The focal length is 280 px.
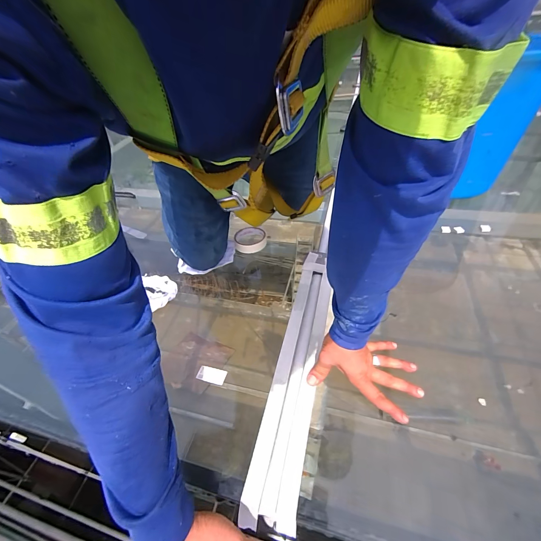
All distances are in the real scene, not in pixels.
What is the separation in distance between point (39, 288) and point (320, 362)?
365mm

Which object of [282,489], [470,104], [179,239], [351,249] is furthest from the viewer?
[179,239]

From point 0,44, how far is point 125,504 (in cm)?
35.0

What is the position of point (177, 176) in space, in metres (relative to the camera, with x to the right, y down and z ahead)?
(-0.176, -0.178, 0.531)

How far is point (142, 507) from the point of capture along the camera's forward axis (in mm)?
253

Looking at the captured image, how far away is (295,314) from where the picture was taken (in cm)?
56.2

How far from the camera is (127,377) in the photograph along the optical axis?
0.261 meters

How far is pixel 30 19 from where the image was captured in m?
0.140

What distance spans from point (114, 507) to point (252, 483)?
0.173m

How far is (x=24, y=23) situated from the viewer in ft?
0.459

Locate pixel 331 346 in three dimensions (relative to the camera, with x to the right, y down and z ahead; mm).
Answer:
(94, 117, 429)

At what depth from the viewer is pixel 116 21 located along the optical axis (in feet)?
0.546

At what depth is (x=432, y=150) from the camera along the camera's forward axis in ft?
0.654

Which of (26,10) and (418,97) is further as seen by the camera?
(418,97)

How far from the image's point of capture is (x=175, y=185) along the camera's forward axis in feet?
1.760

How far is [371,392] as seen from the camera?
42.0 cm

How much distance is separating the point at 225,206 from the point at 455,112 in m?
0.439

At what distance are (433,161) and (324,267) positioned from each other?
1.464 ft

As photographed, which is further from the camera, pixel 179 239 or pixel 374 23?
pixel 179 239

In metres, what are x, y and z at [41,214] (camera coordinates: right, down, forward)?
(-0.151, -0.037, 0.183)

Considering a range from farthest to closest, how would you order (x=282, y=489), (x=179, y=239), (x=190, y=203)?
(x=179, y=239), (x=190, y=203), (x=282, y=489)

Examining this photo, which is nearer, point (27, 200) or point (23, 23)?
point (23, 23)

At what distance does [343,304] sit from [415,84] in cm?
24.9
